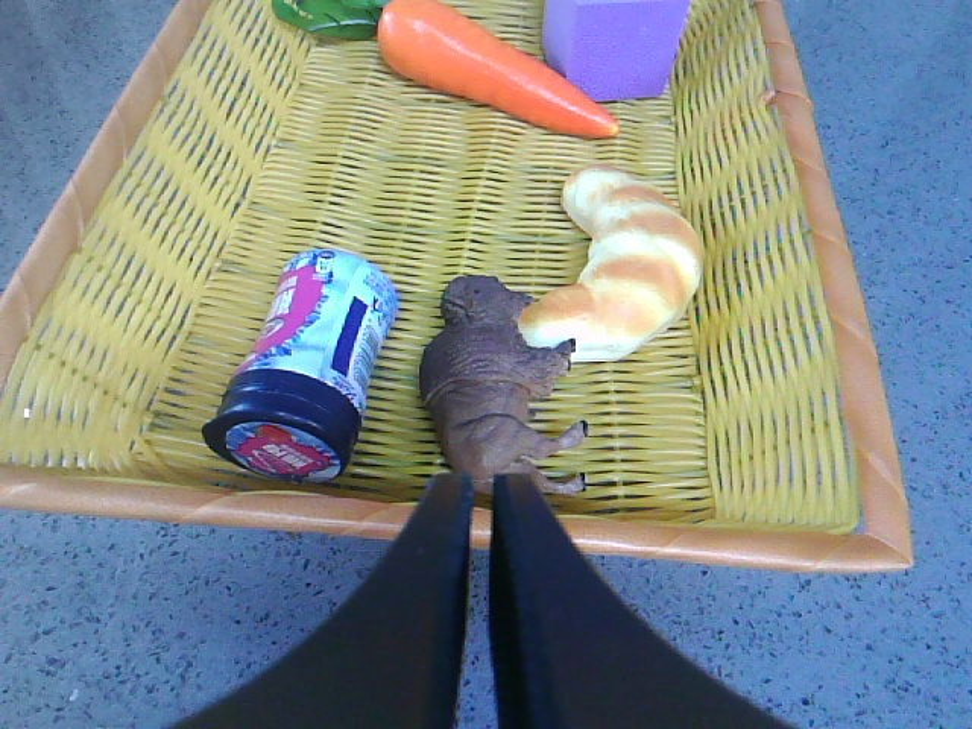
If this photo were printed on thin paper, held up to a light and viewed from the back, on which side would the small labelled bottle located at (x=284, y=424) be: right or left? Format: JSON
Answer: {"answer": "right"}
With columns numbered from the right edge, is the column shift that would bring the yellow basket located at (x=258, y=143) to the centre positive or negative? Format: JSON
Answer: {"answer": "negative"}
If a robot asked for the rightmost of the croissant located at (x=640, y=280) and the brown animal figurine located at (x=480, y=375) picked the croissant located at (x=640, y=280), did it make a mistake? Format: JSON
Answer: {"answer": "no"}
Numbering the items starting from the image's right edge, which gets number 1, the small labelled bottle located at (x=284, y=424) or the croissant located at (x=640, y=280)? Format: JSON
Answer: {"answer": "the croissant"}
